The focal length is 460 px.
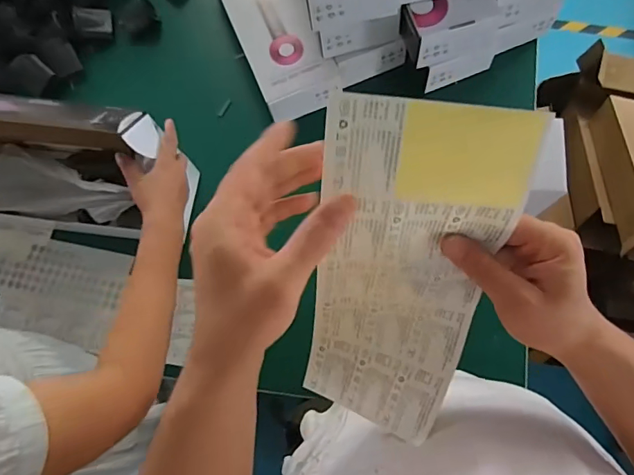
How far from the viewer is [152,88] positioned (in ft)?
3.026

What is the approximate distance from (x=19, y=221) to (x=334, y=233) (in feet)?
2.668

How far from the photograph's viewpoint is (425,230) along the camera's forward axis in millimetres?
299

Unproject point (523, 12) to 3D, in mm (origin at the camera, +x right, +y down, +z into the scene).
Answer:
(354, -385, 755)

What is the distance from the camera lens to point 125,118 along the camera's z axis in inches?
24.16

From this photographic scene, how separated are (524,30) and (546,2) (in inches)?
2.16

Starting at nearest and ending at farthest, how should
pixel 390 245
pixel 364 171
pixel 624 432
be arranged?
1. pixel 364 171
2. pixel 390 245
3. pixel 624 432

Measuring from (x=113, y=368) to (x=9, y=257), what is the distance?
20.60 inches

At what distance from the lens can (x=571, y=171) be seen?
104.8 centimetres

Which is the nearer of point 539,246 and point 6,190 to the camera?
point 539,246

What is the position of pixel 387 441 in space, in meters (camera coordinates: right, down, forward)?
(0.058, 0.167, 0.370)

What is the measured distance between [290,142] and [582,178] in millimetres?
938

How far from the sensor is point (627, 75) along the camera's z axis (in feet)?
3.438

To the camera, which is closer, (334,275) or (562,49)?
(334,275)

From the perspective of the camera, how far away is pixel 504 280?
29.3 cm

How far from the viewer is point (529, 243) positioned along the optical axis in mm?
292

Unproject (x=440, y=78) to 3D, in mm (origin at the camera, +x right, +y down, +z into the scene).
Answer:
(228, -293, 825)

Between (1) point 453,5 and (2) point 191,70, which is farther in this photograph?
(2) point 191,70

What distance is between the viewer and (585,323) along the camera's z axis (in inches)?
11.60

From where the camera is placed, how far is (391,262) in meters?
0.320

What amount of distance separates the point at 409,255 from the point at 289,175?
0.344 ft

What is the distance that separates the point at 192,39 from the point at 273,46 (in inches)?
8.69

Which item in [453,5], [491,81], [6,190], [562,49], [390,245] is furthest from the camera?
[562,49]
